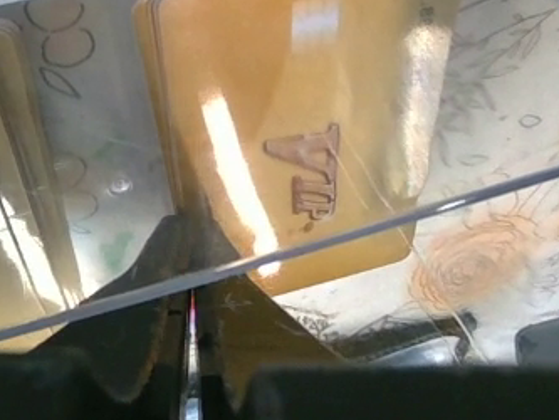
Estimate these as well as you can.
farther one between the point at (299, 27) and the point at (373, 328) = the point at (373, 328)
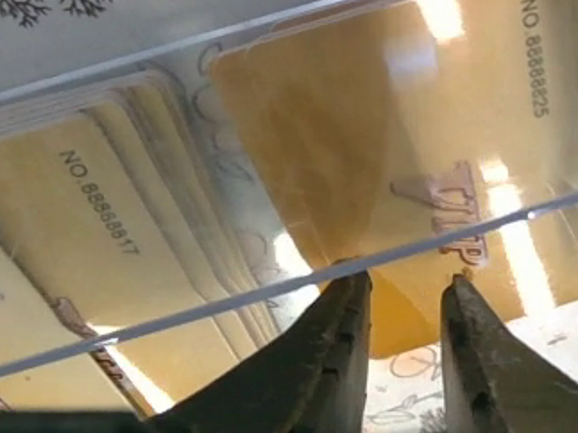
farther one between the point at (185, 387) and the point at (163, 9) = the point at (185, 387)
